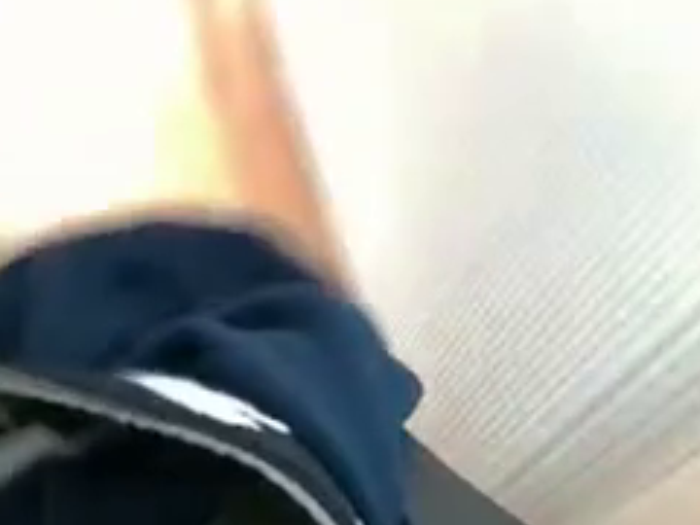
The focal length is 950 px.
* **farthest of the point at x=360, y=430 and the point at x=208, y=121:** point at x=208, y=121
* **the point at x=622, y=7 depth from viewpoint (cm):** 21.6
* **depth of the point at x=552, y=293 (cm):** 24.6
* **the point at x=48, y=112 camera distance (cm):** 35.4
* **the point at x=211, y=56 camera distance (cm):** 41.2
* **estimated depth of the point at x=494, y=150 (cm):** 26.9
